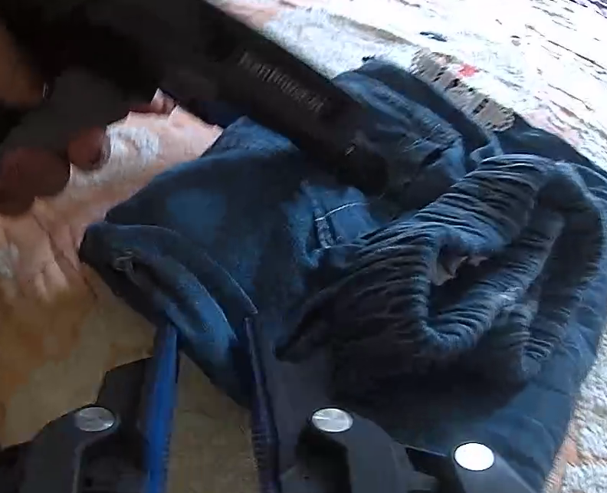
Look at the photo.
> Is the spot at pixel [116, 144] more distant from the camera than 20 centimetres?
yes
> Ranking the spot at pixel [552, 272] and the spot at pixel [307, 0] by distance from the camera, which comes out farther? Answer in a sentence.
The spot at pixel [307, 0] is the more distant one.
> What's the depth to the spot at pixel [12, 467]? Answer in a sentence.
That's 6.4 centimetres.
> Between the spot at pixel [323, 369] and the spot at pixel [382, 123], how much farther out is the latter? Tell me briefly.
Close to 6.1 centimetres.
> Say the depth of the spot at pixel [461, 8]. Answer in a sentence.
I'd say 51.3 centimetres.
> distance from the spot at pixel [12, 467] to the spot at pixel [461, 8]? Tell me briefly.
About 61.4 centimetres apart.
